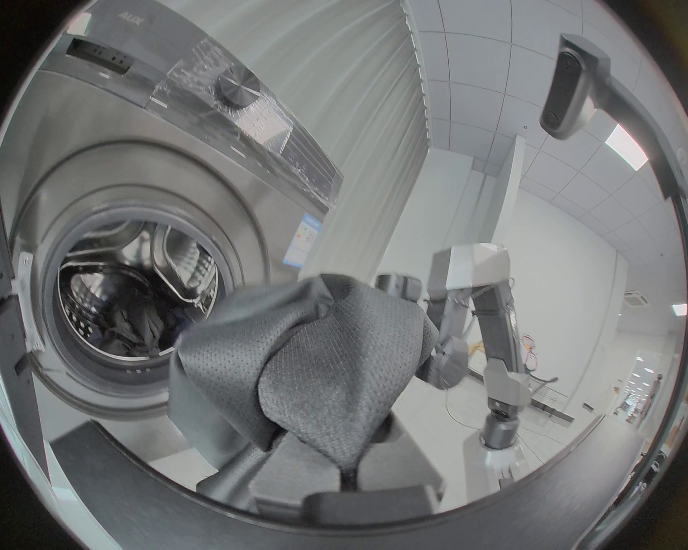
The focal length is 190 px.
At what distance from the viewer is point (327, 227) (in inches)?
51.65

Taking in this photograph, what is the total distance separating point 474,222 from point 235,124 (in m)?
2.88

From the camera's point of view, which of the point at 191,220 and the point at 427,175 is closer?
the point at 191,220

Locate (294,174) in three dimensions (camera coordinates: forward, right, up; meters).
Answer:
(0.288, -0.084, 0.170)

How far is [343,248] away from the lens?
164.0cm

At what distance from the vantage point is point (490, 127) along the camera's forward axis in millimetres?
1508

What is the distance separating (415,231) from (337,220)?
4.894 ft

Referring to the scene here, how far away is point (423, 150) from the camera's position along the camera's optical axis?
225.2 cm

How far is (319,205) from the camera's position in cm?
38.3

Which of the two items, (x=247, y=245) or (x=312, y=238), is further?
(x=312, y=238)

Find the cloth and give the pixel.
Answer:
(322, 358)

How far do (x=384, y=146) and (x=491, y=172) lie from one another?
213.0cm

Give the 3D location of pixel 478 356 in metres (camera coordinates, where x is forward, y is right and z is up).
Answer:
(1.810, 1.610, -0.982)

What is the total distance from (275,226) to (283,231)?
0.87 inches

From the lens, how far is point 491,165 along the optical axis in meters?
2.05

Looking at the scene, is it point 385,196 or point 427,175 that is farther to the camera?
point 427,175

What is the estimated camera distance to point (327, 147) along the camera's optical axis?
0.96m

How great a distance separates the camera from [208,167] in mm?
184
